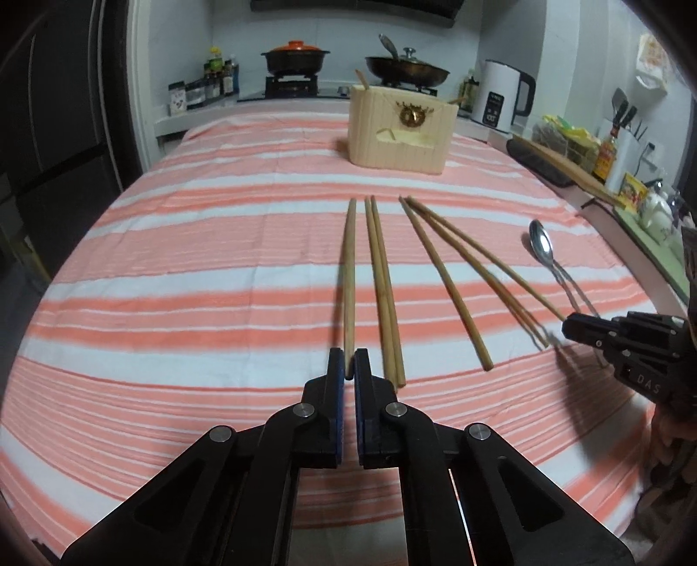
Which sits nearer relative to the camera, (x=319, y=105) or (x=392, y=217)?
(x=392, y=217)

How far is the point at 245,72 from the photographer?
83.2cm

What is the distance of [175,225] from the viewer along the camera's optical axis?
0.241 metres

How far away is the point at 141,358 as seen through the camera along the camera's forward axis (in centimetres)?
13.8

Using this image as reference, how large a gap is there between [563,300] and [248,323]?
288 millimetres

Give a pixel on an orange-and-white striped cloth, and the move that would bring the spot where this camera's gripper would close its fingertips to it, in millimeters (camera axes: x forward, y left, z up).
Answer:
[174, 278], offset (59, 142, 42)

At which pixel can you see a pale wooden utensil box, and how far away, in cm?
(401, 130), 32.9 cm

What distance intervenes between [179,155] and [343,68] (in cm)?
91.0

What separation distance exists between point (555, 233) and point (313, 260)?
0.351 m

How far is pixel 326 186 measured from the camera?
31.1 centimetres

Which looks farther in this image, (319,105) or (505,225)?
(319,105)

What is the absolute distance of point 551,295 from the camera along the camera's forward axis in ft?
0.695

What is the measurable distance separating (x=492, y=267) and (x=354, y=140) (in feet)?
0.867

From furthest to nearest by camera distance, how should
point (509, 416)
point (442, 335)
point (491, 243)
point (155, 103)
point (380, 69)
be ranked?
point (380, 69)
point (155, 103)
point (491, 243)
point (442, 335)
point (509, 416)

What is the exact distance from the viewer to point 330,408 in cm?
7.7

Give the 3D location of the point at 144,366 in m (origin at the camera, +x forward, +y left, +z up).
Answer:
(0.135, 0.133, -0.052)

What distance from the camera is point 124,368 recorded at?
0.130m

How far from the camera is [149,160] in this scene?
541 mm

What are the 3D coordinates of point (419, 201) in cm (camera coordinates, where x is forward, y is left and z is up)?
(30.5, -8.8, 10.4)
